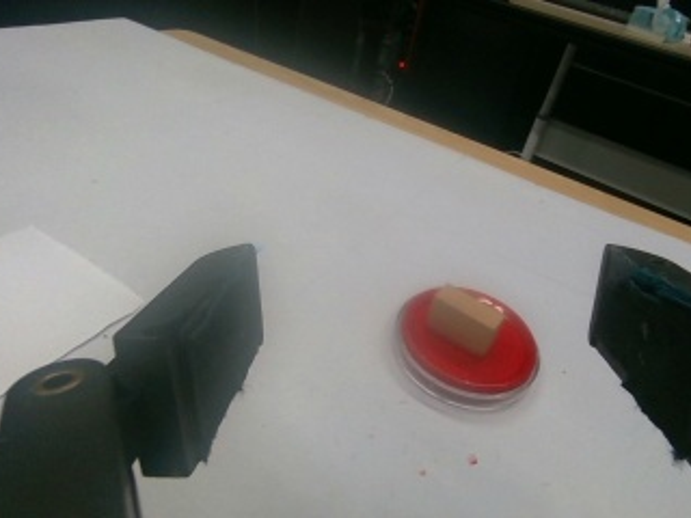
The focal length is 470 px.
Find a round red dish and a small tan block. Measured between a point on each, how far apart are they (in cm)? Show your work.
Round red dish: pixel (471, 380), depth ≈ 23.0 cm
Small tan block: pixel (465, 318), depth ≈ 23.7 cm
Offset in the image plane ≈ 3.0 cm
Depth offset = 23.7 − 23.0 = 0.7 cm
Distance = √(offset in the image plane² + depth offset²) = √(3.0² + 0.7²) = 3.1 cm
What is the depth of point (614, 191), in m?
1.659
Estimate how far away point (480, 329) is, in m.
0.234
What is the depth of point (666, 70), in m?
1.026
